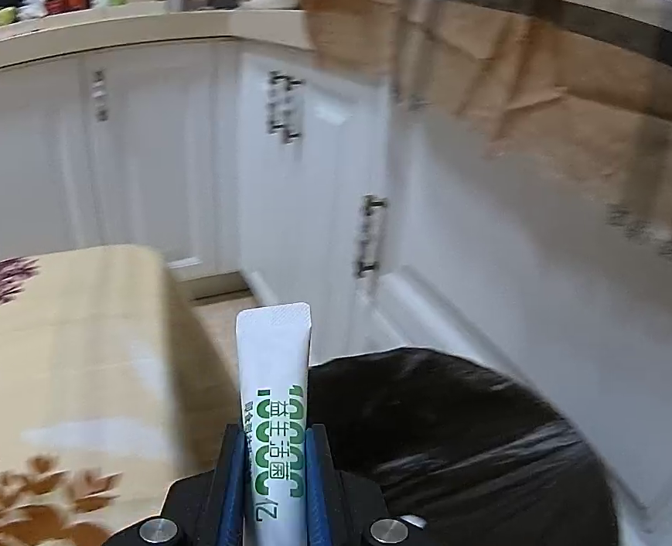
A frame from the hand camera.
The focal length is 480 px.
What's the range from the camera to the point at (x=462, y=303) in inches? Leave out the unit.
19.6
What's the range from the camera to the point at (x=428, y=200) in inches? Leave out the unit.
20.5
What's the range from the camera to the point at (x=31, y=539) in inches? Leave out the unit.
5.5
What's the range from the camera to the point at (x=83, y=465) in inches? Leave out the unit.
6.9
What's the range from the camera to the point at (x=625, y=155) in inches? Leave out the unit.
9.7
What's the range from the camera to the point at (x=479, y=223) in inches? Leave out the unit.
18.0
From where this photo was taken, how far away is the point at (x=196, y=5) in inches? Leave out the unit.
51.3
